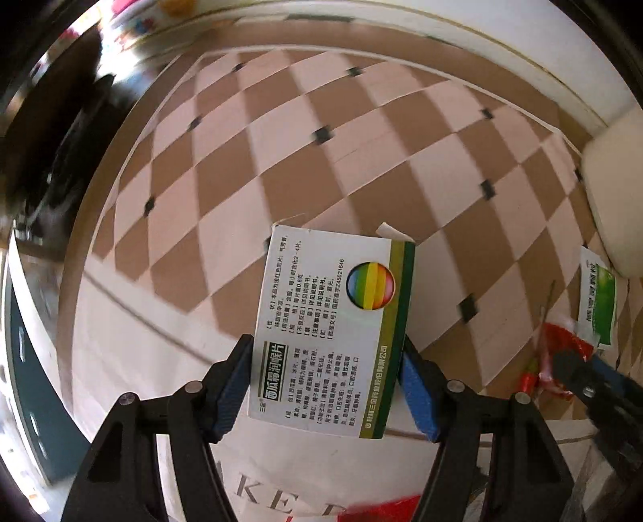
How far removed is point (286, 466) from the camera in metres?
0.110

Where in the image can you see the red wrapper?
[566,339]

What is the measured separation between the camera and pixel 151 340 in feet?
0.430

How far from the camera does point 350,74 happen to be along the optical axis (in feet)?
0.493

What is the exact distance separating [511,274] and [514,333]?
0.036m

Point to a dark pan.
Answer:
(52,132)

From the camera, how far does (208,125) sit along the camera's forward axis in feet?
0.512

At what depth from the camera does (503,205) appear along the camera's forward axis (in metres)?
0.121

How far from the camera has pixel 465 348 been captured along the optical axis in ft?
0.364

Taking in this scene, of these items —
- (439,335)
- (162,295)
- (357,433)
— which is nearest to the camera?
(357,433)

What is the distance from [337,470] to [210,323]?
11.6 centimetres

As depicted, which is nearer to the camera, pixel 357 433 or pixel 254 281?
pixel 357 433

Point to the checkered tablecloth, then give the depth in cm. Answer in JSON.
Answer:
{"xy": [322, 180], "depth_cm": 13.5}

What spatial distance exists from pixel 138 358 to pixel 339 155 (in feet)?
0.639

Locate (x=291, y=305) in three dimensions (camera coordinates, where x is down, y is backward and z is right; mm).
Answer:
(14, -96, -11)

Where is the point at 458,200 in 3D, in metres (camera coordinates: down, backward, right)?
(-0.041, -0.125, 0.083)

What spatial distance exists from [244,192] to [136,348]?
134 mm

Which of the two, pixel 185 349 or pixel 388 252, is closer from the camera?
pixel 388 252

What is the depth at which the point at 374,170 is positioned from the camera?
0.133 meters

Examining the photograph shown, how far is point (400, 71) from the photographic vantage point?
0.146m
